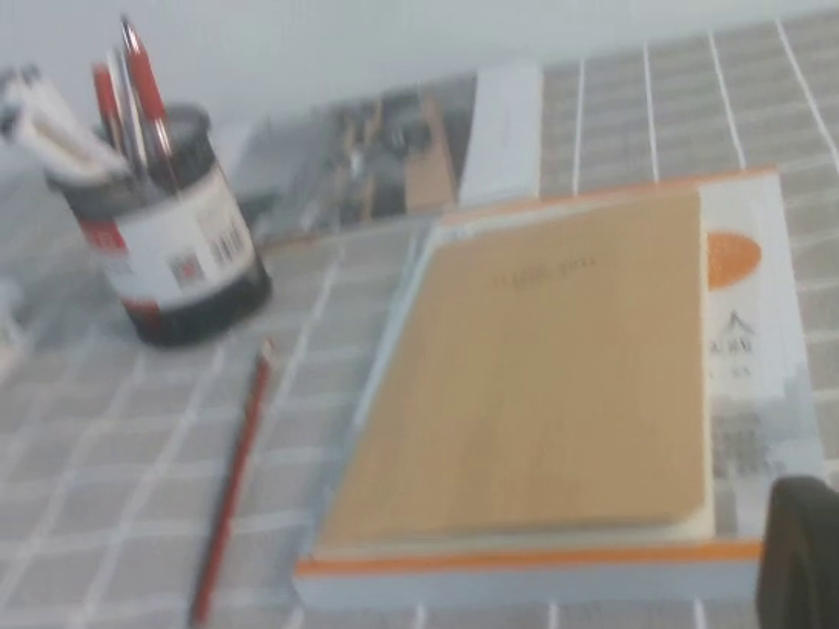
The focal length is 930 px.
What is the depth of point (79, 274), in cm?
63.7
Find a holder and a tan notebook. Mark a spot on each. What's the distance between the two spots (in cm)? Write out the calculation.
Holder: at (177, 245), depth ≈ 49.3 cm
Tan notebook: at (538, 377), depth ≈ 36.9 cm
Offset across the image ≈ 19.6 cm
Depth offset = 49.3 - 36.9 = 12.4 cm
Total distance = sqrt(offset across the image^2 + depth offset^2) = sqrt(19.6^2 + 12.4^2) = 23.2 cm
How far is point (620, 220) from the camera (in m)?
0.448
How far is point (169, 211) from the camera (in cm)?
48.4
